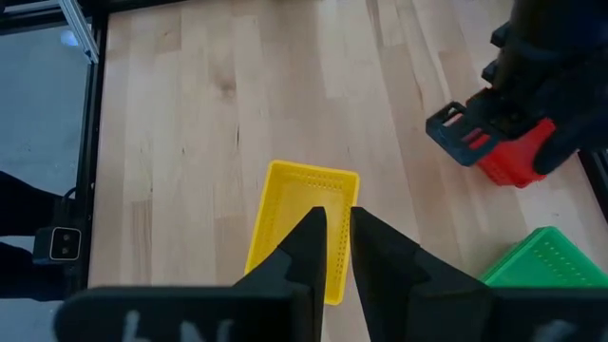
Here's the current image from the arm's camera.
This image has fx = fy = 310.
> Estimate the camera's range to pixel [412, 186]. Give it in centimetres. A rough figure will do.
44 cm
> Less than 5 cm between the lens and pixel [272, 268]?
nope
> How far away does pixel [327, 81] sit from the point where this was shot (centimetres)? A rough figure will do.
50 cm
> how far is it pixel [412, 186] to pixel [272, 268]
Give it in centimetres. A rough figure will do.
41 cm
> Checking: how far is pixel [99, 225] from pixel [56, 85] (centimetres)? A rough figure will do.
161 cm
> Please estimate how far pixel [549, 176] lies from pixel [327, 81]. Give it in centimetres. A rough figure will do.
35 cm
